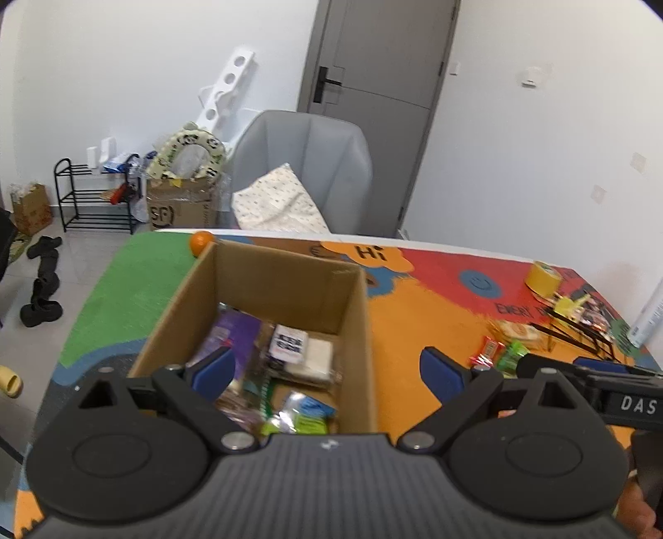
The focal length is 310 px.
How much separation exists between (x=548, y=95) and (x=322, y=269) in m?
1.27

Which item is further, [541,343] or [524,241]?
[524,241]

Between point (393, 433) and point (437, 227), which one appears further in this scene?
point (437, 227)

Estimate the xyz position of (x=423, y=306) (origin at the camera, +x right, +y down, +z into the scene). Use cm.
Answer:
(14.3, 4.4, 44.9)

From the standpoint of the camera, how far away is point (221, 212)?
1.81 m

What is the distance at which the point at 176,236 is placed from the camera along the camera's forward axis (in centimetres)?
48.1

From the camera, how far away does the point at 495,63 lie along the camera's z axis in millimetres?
1122

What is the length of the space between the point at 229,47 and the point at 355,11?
30.46 inches

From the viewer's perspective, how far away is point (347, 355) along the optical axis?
27.7cm

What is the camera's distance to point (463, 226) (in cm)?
149.2

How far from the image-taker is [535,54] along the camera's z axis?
844mm

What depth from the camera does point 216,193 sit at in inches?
64.01

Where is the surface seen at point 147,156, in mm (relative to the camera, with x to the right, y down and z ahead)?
(-983, -657, 1373)

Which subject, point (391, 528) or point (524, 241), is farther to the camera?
point (524, 241)

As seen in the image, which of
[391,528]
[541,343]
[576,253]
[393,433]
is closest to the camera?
[391,528]

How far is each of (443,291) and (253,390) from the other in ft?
1.19

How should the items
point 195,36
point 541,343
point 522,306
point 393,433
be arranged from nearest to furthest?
point 393,433 < point 541,343 < point 522,306 < point 195,36

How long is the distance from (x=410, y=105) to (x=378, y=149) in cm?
37.5

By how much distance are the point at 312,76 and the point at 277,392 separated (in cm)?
181.8

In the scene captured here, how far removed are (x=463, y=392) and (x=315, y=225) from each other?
0.97m

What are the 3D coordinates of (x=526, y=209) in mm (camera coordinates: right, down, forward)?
(809, -277, 1056)

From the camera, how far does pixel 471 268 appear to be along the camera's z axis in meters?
0.59

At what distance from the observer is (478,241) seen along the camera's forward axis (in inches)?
53.80
